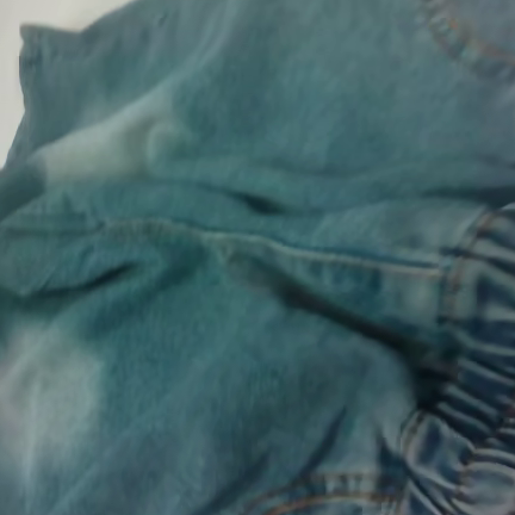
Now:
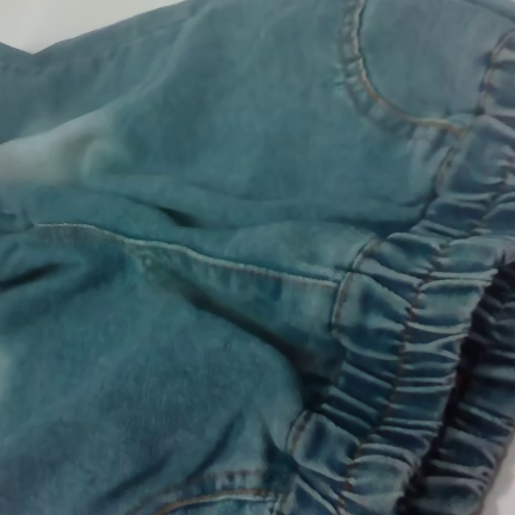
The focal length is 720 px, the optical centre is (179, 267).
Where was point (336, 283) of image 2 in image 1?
[445, 269]
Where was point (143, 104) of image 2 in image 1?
[201, 77]
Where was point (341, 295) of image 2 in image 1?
[452, 283]
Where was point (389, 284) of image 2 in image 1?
[509, 268]
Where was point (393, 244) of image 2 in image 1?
[510, 220]
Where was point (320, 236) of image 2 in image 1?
[420, 214]
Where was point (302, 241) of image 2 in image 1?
[399, 221]
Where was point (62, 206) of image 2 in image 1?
[131, 202]
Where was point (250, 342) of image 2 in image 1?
[354, 340]
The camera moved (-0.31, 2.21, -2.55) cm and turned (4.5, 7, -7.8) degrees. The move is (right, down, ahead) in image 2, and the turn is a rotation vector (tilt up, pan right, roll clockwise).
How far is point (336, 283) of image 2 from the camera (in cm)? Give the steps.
In image 1: (445, 269)
Lens distortion: small
Without the rotation = (445, 269) rotated by (-4.5, -7, 7.8) degrees = (344, 354)
Disparity in y = 354 - 283 = 71 px
Pixels from centre = 354 - 267 = 87 px
Depth = (focal length * move down - pixels from centre * move ahead) / disparity = (720 * 2.21 - 87 * (-2.55)) / 71 = (1591.2 - (-221.85)) / 71 = 1813.05 / 71 = 25.5 cm
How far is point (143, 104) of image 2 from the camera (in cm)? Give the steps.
In image 1: (201, 77)
Lens distortion: small
Without the rotation = (201, 77) rotated by (-4.5, -7, 7.8) degrees = (135, 135)
Disparity in y = 135 - 104 = 31 px
Pixels from centre = 135 - 267 = -132 px
Depth = (focal length * move down - pixels from centre * move ahead) / disparity = (720 * 2.21 - (-132) * (-2.55)) / 31 = (1591.2 - 336.6) / 31 = 1254.6 / 31 = 40.5 cm
